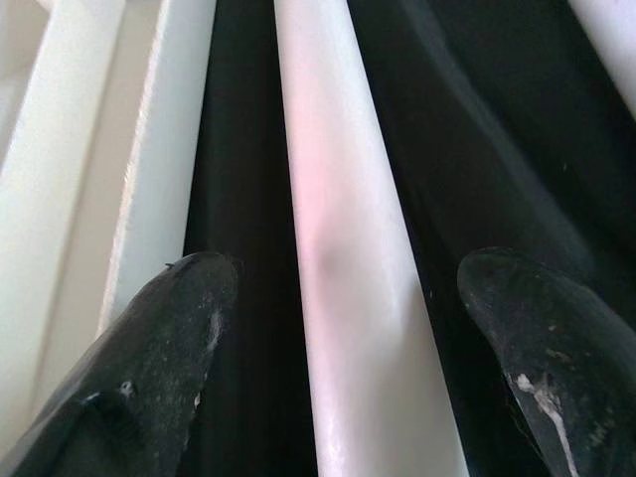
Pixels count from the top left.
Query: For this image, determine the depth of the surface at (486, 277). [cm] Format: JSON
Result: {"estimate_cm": 9.0}
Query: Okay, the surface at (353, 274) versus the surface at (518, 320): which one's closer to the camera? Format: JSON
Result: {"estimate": "surface at (518, 320)"}
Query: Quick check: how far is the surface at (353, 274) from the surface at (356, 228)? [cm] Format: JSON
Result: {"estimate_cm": 1.5}
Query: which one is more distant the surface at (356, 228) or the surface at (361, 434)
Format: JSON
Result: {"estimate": "surface at (356, 228)"}
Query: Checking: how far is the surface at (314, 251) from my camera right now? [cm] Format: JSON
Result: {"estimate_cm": 11.4}
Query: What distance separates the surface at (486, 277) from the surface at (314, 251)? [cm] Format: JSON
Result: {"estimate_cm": 4.6}
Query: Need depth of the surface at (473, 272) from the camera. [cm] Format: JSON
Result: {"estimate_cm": 9.6}
